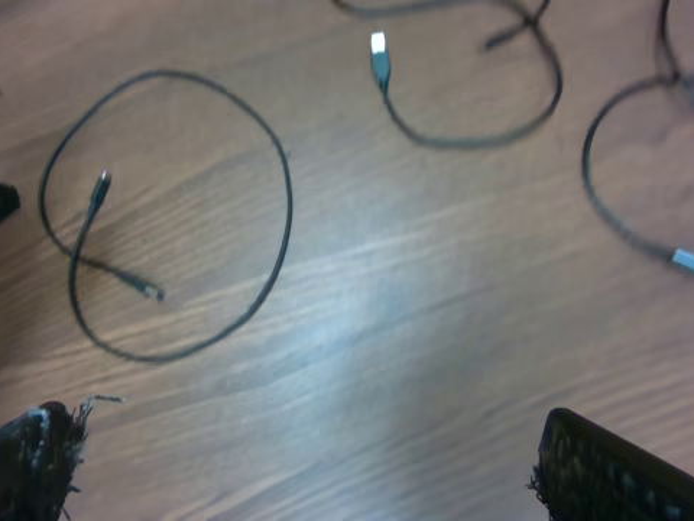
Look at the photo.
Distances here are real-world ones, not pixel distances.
[request] Let me check the distance from the point at (615, 138) to the point at (28, 185). No need to be exact.
[reply] The distance is about 55 cm.
[request] Could you estimate how far the point at (87, 394) is from the camera? No need to be exact.
[reply] It's about 40 cm away.
[request] How much distance lies between the point at (55, 463) and the point at (239, 155), point to point? No need to be exact.
[reply] The distance is about 38 cm.
[request] I want to know how far the point at (461, 375) is from the camera. No need to be exact.
[reply] I'd say 39 cm.
[request] Now find how far the point at (300, 145) is from the point at (461, 375). No need to be exact.
[reply] They're about 25 cm apart.
[request] In this picture, how far from the camera is the point at (615, 138)? No need to be exact.
[reply] Depth: 42 cm.
[request] Along the viewing direction, how far away is the point at (55, 463)? No need to be exact.
[reply] The point at (55, 463) sits about 8 cm away.
